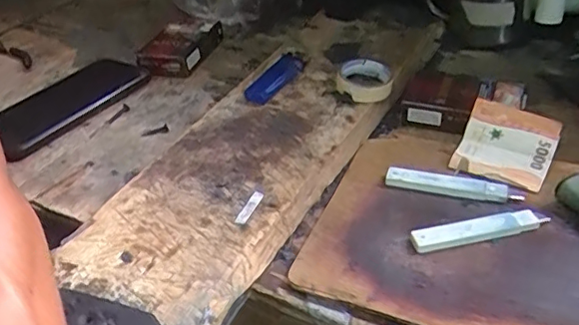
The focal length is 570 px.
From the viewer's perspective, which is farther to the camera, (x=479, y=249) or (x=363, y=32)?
(x=363, y=32)

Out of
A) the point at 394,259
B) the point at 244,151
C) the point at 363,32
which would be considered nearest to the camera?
the point at 394,259

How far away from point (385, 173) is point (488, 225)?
84mm

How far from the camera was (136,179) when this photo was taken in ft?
1.379

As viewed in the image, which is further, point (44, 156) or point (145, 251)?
point (44, 156)

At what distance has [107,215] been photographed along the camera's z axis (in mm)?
393

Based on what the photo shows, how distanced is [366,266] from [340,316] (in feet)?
0.126

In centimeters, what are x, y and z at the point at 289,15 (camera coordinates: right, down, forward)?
(-0.1, -17.3, 66.4)

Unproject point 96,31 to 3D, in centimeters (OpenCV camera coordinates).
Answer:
(-23.6, -16.1, 69.1)

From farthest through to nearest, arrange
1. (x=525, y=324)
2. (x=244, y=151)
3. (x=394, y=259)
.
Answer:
(x=244, y=151), (x=394, y=259), (x=525, y=324)

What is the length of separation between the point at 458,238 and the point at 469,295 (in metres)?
0.042

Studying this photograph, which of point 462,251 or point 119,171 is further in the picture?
point 119,171

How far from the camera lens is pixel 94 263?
35.8 centimetres

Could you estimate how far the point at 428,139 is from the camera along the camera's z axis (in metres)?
0.460

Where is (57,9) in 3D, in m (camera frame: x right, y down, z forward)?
(-0.310, -0.205, 0.754)

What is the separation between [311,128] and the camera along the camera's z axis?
17.87 inches

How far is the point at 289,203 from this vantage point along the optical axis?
15.15 inches

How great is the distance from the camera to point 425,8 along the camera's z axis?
1.968 ft

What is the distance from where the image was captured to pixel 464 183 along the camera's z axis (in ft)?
1.311

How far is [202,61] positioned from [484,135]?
0.964 ft

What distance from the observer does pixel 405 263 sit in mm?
353

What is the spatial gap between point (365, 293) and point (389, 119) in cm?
18.9

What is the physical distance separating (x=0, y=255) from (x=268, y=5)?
16.75 inches
